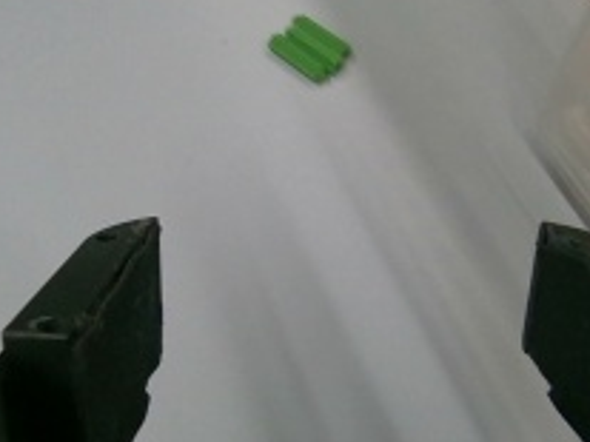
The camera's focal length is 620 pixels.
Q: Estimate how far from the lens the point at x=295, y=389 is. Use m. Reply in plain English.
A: Along the camera's viewing axis, the point at x=295, y=389 is 0.180 meters out.
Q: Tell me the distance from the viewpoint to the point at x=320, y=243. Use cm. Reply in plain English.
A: The depth of the point at x=320, y=243 is 19.8 centimeters.
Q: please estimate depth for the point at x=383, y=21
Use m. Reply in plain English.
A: The distance from the camera to the point at x=383, y=21 is 0.235 meters.
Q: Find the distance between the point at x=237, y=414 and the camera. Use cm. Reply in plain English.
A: From where the picture was taken, the point at x=237, y=414 is about 17.7 centimeters away.
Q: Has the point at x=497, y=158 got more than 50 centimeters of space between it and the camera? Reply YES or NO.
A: NO
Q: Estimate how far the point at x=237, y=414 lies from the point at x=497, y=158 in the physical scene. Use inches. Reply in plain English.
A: The point at x=497, y=158 and the point at x=237, y=414 are 4.6 inches apart.
